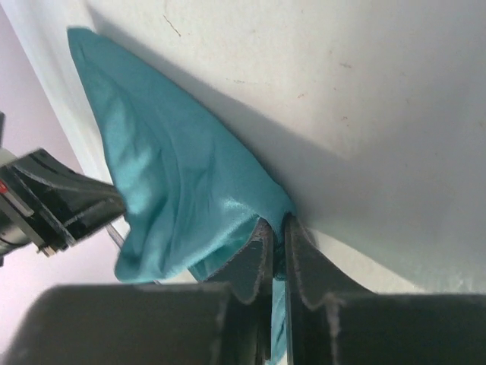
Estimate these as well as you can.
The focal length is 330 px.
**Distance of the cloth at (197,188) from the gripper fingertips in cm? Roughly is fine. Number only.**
6

